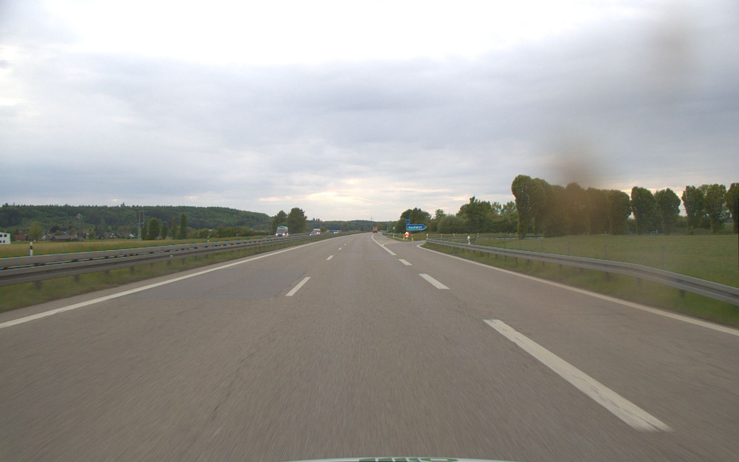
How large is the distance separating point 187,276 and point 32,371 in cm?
1434

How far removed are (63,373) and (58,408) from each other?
56.7 inches

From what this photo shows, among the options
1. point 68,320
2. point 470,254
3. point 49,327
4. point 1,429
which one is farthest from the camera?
point 470,254

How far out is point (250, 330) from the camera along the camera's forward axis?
381 inches

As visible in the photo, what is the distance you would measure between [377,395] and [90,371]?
3.29 meters

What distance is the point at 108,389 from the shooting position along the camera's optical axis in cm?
595

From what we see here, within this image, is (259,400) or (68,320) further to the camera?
(68,320)

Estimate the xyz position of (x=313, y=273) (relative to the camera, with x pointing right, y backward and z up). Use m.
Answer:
(-2.21, -22.26, -1.60)

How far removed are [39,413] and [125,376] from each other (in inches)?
50.4

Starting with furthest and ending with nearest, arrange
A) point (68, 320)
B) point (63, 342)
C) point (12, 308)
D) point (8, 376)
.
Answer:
1. point (12, 308)
2. point (68, 320)
3. point (63, 342)
4. point (8, 376)

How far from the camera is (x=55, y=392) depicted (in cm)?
584

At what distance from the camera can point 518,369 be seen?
22.6 ft

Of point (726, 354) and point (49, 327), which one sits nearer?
point (726, 354)

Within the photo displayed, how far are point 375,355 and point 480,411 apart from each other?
2.42 m

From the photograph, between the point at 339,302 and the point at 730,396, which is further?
the point at 339,302

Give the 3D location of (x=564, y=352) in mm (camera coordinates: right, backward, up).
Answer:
(2420, -7948, -1530)

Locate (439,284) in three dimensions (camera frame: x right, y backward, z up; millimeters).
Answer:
(1884, -18285, -1602)

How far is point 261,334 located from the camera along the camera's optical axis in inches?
361

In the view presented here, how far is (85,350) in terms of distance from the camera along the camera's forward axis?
7968 mm

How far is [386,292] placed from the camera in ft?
51.3

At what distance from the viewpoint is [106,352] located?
7.75 metres

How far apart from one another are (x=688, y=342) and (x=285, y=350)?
18.3 ft

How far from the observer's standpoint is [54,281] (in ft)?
51.0
